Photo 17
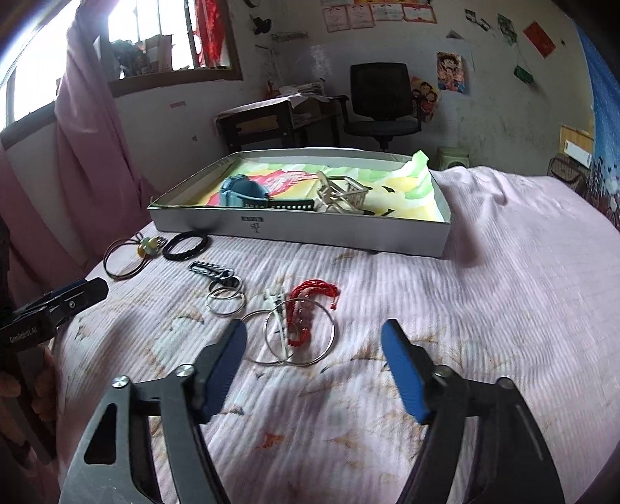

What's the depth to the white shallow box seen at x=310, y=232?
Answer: 21.3 cm
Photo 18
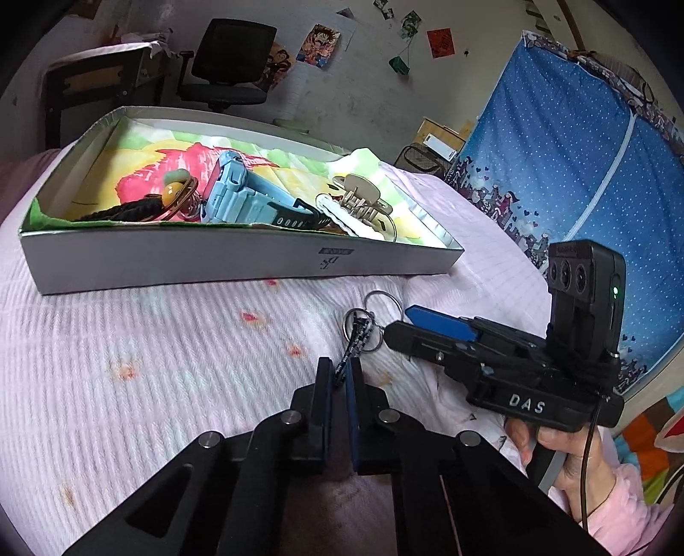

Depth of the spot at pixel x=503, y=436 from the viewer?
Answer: 12.9 cm
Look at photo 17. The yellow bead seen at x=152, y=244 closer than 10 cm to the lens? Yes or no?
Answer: no
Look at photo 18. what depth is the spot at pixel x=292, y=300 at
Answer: 13.7 cm
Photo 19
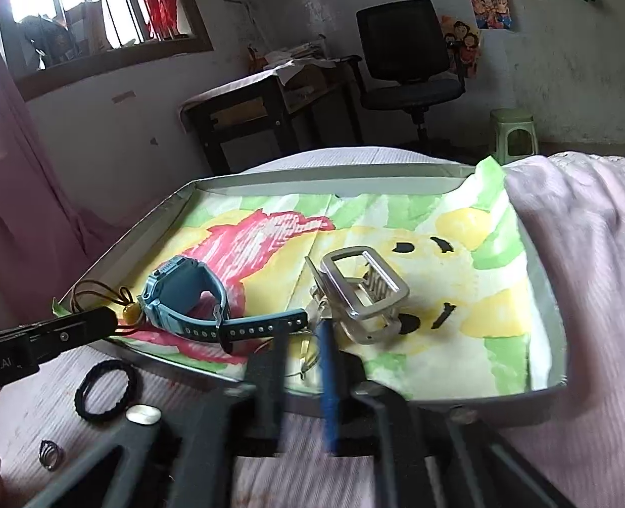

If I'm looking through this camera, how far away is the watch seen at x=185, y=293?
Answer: 20.0 cm
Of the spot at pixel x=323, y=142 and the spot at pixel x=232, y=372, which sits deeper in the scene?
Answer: the spot at pixel x=323, y=142
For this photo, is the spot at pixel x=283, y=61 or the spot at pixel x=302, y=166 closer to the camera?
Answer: the spot at pixel x=302, y=166
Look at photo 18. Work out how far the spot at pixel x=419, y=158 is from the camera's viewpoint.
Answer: 140.0 cm
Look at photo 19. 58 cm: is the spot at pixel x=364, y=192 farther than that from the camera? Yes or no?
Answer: no
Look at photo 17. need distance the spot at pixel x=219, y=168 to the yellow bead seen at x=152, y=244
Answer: 23.4 cm
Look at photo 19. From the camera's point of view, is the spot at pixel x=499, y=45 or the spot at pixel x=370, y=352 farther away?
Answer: the spot at pixel x=499, y=45
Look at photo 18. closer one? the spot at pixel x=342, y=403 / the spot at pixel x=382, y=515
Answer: the spot at pixel x=382, y=515
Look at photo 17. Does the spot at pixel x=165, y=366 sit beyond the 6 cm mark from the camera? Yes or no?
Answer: yes
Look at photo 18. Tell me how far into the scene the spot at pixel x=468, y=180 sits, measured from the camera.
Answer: 119.8 cm
